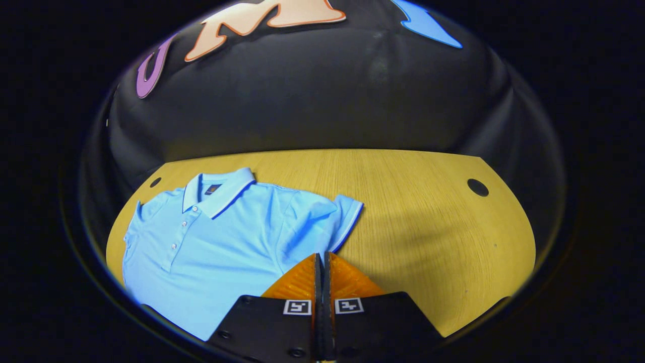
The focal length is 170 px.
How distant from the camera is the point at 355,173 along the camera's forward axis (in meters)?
0.267

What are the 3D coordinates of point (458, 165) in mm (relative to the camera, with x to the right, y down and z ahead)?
(306, -54, 266)

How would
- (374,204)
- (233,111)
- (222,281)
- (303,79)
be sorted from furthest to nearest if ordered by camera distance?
1. (233,111)
2. (303,79)
3. (374,204)
4. (222,281)

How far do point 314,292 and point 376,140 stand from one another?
0.334 meters

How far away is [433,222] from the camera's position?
0.170 metres

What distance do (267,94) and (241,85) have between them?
0.222ft

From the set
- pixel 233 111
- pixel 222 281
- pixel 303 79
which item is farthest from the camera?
pixel 233 111

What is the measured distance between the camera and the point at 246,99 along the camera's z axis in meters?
0.258

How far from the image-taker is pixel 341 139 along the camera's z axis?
0.331 meters

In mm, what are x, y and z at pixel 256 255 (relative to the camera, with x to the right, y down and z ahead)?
(-77, 90, 158)

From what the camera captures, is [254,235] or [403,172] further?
[403,172]

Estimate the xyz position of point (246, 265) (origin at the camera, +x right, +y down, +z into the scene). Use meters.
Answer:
(-0.086, 0.102, 0.146)

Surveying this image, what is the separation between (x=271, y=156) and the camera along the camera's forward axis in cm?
34.7

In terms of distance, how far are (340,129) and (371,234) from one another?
242 mm

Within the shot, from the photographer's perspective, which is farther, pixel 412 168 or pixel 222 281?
pixel 412 168

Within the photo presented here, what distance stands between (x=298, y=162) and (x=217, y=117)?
236 millimetres

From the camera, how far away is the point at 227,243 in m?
0.169

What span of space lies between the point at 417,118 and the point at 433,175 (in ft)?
0.469

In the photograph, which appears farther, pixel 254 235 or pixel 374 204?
pixel 374 204

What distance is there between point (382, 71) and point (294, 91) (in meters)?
0.173

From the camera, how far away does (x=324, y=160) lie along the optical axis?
0.310 m

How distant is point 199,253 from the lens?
5.92 inches

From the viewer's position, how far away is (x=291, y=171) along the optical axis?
28.7 cm
